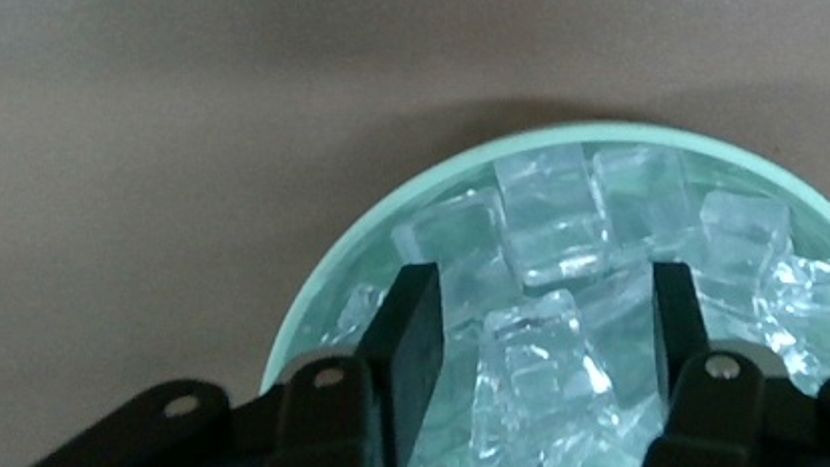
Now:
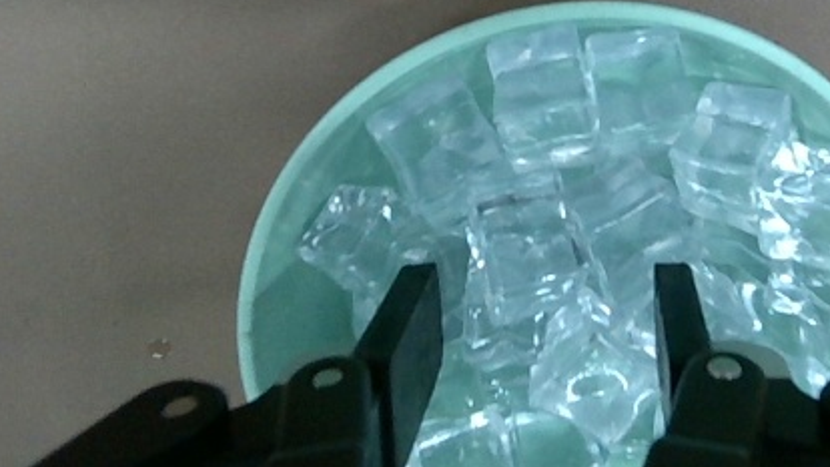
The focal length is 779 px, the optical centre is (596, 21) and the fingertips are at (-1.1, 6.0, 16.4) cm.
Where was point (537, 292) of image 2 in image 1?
[545, 404]
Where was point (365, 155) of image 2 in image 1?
[382, 263]
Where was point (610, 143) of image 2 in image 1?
[617, 252]
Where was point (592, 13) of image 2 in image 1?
[599, 135]
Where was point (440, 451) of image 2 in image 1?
out of view
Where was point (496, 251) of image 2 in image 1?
[506, 365]
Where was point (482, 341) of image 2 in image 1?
[489, 451]
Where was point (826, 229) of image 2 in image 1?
[826, 337]
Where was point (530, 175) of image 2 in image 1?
[541, 288]
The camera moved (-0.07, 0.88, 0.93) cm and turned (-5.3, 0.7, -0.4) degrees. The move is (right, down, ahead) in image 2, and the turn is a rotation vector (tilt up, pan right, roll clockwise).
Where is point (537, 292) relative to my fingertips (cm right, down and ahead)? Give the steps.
Match in image 1: (545, 404)
Lens distortion: small, but the parallax is too slight for a reliable depth
Depth by eye ~ 17.0 cm
Right of the camera = (x - centre x) * depth / focal length = (537 - 596) * 17.0 / 779 = -1.3 cm
Down from the camera = (y - centre y) * depth / focal length = (292 - 21) * 17.0 / 779 = 5.9 cm
Offset = (right, down, depth) - fingertips = (-1.3, 5.9, 17.0) - (-1.1, 6.0, 16.4) = (-0.2, -0.1, 0.6) cm
Is that point where the fingertips would close? maybe
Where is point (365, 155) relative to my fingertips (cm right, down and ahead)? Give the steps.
Match in image 1: (382, 263)
Lens distortion: small, but the parallax is too slight for a reliable depth
Depth by eye ~ 15.9 cm
Right of the camera = (x - centre x) * depth / focal length = (365 - 596) * 15.9 / 779 = -4.7 cm
Down from the camera = (y - centre y) * depth / focal length = (155 - 21) * 15.9 / 779 = 2.7 cm
Offset = (right, down, depth) - fingertips = (-4.7, 2.7, 15.9) - (-1.1, 6.0, 16.4) = (-3.6, -3.3, -0.5) cm
Is that point where the fingertips would close? no
